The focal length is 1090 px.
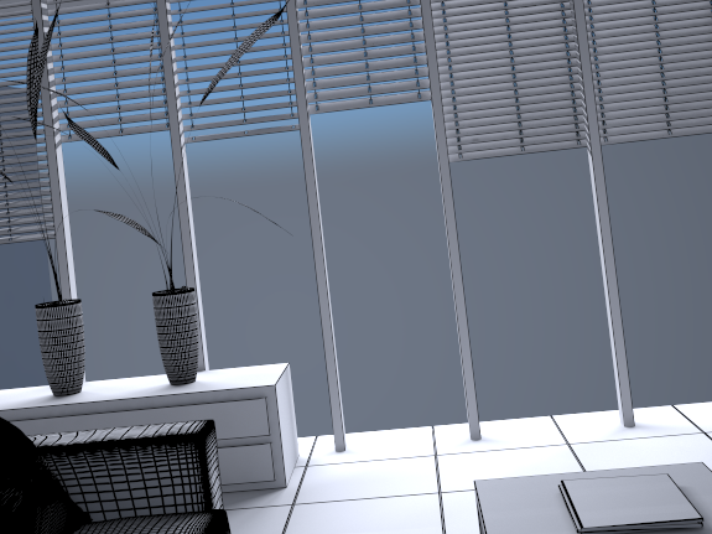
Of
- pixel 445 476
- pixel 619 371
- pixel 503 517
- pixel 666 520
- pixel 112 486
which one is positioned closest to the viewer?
pixel 666 520

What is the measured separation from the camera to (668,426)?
5.30 metres

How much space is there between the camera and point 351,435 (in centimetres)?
576

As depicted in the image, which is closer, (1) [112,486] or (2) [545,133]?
(1) [112,486]

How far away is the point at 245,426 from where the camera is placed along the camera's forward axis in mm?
4853

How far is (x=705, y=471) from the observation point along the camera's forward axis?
10.4 feet

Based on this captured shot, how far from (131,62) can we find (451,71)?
1.62m

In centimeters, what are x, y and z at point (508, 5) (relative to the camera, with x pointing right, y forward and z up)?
(76, 536, 129)

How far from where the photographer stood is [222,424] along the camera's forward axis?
15.9 feet

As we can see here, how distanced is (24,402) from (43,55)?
5.30ft

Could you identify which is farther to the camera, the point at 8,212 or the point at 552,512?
the point at 8,212

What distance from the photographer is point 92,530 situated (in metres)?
3.48

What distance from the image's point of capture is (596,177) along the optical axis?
5.29m

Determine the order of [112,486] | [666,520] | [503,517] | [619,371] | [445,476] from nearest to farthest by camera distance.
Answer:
[666,520] → [503,517] → [112,486] → [445,476] → [619,371]

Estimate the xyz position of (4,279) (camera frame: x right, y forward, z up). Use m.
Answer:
(-5.39, 16.55, -0.19)

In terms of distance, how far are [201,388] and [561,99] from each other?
2226 mm

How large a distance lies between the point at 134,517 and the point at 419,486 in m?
1.53

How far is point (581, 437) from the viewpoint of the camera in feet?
17.2

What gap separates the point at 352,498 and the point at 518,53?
2286 millimetres

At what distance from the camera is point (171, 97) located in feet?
17.5

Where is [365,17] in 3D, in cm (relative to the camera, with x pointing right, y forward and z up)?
(5, 540, 125)

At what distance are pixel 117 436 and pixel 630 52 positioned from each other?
3.20m

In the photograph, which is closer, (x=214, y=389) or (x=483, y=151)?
(x=214, y=389)
